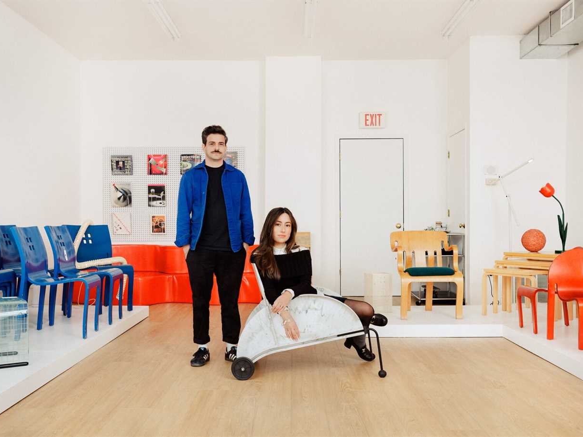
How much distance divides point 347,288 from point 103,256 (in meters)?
3.22

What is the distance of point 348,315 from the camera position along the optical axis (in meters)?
3.06

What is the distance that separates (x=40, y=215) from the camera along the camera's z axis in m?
5.50

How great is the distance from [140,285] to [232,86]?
9.52 feet

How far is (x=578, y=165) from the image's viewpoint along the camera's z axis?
5.40 metres

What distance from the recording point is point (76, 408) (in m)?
2.50

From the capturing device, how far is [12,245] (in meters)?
4.27

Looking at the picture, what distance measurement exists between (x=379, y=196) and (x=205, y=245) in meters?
3.72

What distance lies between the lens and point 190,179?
3.27m

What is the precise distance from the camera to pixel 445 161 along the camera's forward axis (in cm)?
652

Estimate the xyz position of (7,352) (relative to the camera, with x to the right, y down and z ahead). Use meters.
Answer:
(-1.71, 0.81, 2.89)

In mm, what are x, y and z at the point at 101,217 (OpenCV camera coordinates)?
(-2594, -10, 6558)

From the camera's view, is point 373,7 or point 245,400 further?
point 373,7

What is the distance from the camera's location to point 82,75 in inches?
258

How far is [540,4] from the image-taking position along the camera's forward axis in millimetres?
4875

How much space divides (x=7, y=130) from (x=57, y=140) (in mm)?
1038

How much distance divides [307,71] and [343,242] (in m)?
2.30

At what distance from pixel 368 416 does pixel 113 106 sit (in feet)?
18.5

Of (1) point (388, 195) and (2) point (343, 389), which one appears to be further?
(1) point (388, 195)

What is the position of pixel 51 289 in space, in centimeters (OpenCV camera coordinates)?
(-197, 58, 394)

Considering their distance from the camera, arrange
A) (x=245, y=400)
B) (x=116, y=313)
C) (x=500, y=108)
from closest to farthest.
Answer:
(x=245, y=400) → (x=116, y=313) → (x=500, y=108)

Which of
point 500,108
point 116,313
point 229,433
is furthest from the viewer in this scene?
point 500,108

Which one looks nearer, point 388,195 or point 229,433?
point 229,433
